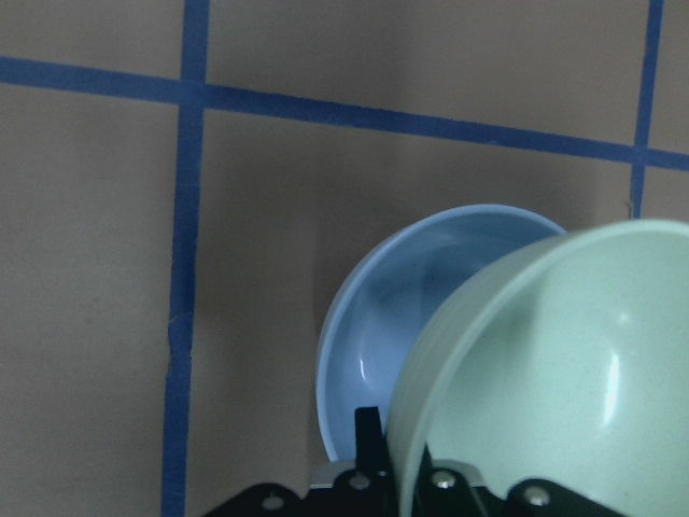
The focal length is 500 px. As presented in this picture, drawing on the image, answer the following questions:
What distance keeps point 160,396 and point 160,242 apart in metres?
0.07

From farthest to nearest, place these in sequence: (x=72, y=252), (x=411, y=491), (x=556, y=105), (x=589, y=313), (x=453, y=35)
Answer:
(x=556, y=105) → (x=453, y=35) → (x=72, y=252) → (x=589, y=313) → (x=411, y=491)

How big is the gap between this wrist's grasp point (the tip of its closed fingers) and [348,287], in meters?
0.05

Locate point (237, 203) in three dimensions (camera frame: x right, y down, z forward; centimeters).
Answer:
(-4.8, -2.5, 21.7)

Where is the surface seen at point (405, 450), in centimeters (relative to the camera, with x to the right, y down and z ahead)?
(1.4, 4.6, 12.0)

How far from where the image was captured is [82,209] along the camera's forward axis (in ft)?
0.65

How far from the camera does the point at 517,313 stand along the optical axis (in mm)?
162

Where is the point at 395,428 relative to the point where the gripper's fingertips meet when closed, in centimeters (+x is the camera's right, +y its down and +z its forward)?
(0.0, -1.3, -2.9)

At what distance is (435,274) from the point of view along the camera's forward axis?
0.23 meters

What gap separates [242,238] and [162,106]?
63 millimetres

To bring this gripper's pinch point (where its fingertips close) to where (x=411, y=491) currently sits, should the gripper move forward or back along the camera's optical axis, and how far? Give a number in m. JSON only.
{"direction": "back", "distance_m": 0.050}

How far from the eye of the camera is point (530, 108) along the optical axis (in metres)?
0.26

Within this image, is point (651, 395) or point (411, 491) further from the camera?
point (651, 395)

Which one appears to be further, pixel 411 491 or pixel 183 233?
pixel 183 233

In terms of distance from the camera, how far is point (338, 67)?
224mm

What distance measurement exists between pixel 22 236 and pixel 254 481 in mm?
145

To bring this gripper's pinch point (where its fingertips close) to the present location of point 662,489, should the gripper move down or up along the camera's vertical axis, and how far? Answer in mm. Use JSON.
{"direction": "down", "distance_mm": 20}

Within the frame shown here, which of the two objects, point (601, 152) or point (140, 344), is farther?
point (601, 152)

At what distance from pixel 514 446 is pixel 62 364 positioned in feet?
0.58

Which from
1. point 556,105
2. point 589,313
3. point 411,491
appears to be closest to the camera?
point 411,491

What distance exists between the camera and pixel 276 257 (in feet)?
0.73

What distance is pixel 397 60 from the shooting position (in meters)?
0.23

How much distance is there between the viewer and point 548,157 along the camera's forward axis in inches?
10.30

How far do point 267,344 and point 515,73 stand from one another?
180 millimetres

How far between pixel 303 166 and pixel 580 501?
0.17 metres

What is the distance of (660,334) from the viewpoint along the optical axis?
0.16m

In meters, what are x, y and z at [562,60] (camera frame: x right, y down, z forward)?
(0.111, -0.104, 0.258)
